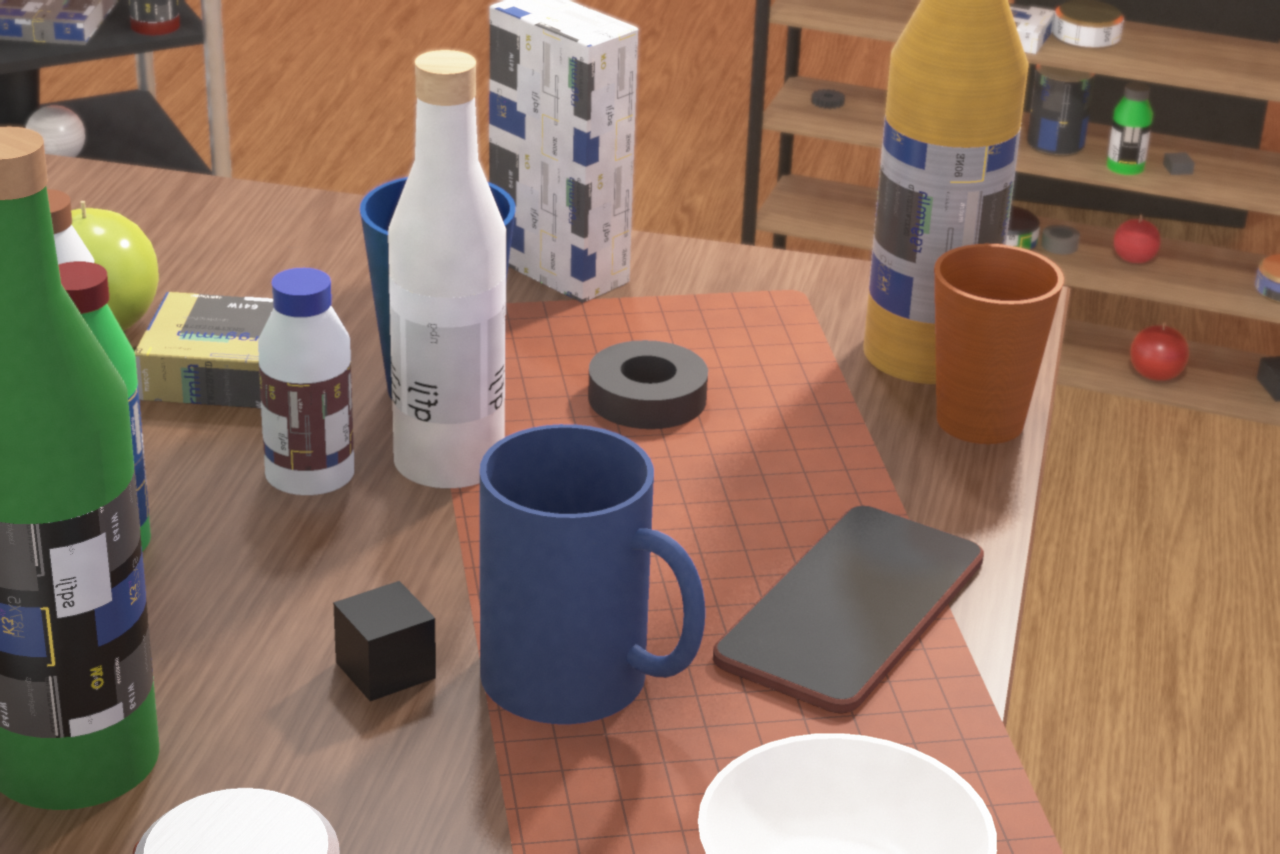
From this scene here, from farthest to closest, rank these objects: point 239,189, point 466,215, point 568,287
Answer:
point 239,189
point 568,287
point 466,215

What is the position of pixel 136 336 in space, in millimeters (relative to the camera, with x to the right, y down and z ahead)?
(-295, -53, 1405)

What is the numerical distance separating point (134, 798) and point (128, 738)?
0.095ft

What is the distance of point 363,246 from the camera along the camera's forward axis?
1.513 metres

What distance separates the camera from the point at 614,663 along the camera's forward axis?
110.0cm

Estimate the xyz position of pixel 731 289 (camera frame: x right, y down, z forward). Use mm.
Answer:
(57, -85, 1480)

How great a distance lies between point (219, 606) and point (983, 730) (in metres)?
0.376

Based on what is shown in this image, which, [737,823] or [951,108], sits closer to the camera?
[737,823]

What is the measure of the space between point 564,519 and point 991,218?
0.404 meters

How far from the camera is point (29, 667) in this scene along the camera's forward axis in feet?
3.301

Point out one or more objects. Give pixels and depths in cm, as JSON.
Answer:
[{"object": "box", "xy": [203, 350], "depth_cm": 133.3}, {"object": "cube", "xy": [385, 640], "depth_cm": 110.6}]

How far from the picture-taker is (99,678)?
3.341ft

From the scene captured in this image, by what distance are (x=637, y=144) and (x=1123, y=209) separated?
757mm

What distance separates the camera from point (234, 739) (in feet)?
3.581

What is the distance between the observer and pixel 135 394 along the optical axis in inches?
46.32

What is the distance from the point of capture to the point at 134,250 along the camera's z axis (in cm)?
137.2

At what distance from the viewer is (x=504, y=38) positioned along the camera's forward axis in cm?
141.9

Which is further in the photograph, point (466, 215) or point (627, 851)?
point (466, 215)
